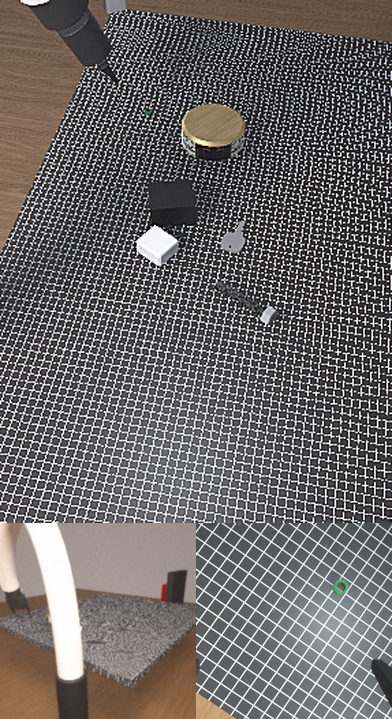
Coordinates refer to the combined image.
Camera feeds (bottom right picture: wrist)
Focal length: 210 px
Q: Depth of the nut near <343, 583> from the viewer, in centimetres?
A: around 14.8 centimetres
Q: From the camera, how far is pixel <372, 595>, in centimetres?
A: around 15.2 centimetres
Q: How far away from the viewer does pixel <287, 645> sit, in centimetres?
A: around 14.9 centimetres
Q: What's the distance to pixel <388, 574> from the camera position, in centimetres?
A: around 15.3 centimetres
Q: Camera distance of pixel <208, 667>, in centimetres?
A: around 14.7 centimetres
Q: Depth of pixel <250, 659> from the viewer, in centimetres?
A: around 14.8 centimetres
Q: How far is the nut near <343, 583> from pixel <283, 574>, in centimetres?
A: around 4.2 centimetres
